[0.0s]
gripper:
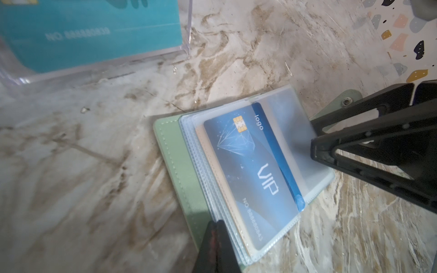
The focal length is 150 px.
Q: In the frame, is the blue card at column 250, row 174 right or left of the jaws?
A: right
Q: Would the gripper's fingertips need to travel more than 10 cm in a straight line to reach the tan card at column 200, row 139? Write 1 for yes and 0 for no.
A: 0
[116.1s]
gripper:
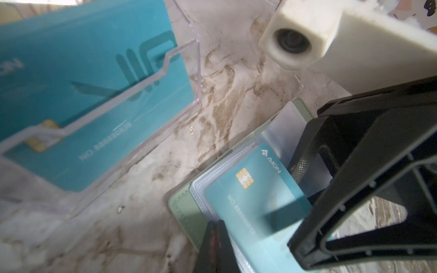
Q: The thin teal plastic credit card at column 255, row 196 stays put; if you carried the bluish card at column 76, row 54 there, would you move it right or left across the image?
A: right
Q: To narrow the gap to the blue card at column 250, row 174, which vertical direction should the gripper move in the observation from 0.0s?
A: up
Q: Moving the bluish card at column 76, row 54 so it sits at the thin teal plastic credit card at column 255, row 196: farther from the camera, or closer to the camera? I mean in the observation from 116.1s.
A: farther
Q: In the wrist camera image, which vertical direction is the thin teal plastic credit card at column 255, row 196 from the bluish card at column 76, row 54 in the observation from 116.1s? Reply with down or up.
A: down
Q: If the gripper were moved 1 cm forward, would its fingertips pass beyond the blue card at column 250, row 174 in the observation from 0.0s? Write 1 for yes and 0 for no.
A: 0
